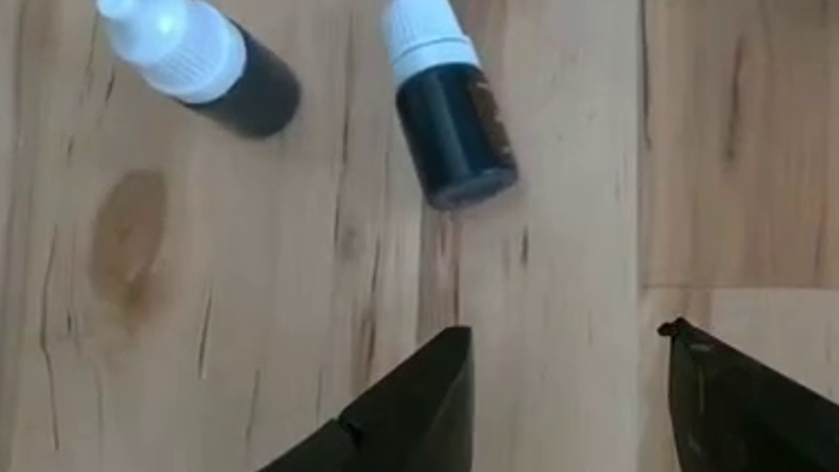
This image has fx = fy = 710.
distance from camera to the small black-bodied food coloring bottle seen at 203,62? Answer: 12.2 centimeters.
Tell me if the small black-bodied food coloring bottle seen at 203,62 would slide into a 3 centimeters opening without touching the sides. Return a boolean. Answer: True
